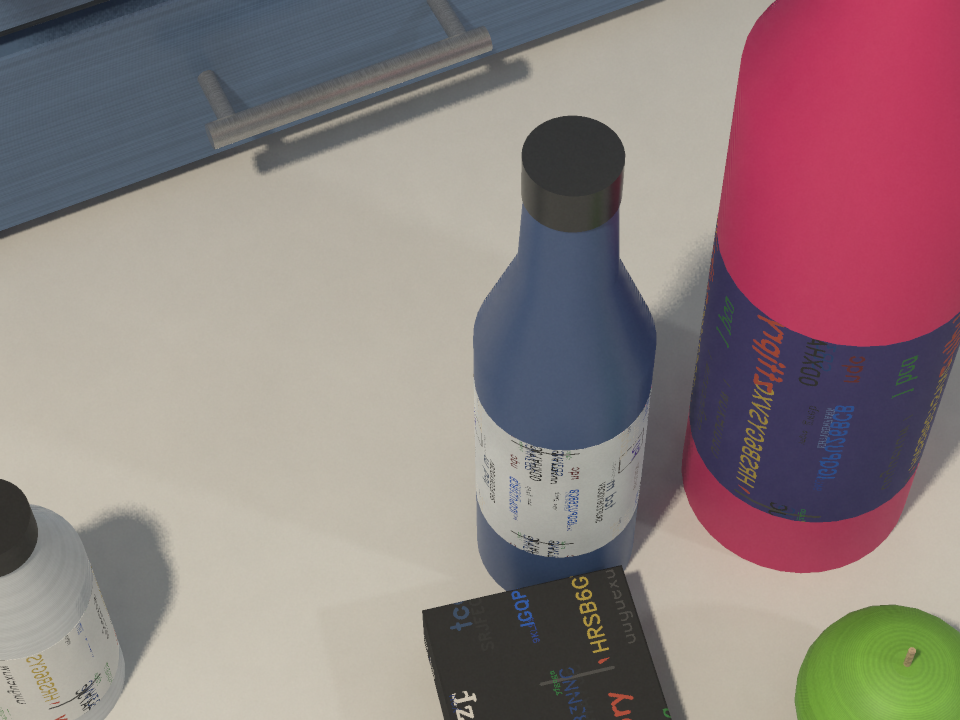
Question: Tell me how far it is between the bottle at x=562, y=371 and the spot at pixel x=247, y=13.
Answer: 25.3 centimeters

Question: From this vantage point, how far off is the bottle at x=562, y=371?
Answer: 63.5 centimeters

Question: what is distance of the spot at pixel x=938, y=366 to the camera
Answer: 66.8 centimeters

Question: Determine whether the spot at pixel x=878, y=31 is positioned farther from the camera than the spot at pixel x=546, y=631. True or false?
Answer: false

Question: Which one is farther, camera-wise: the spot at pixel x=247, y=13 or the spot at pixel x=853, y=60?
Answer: the spot at pixel x=247, y=13

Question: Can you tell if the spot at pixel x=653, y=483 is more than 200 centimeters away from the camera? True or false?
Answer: false

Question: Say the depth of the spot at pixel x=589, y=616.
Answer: 72.7 centimeters

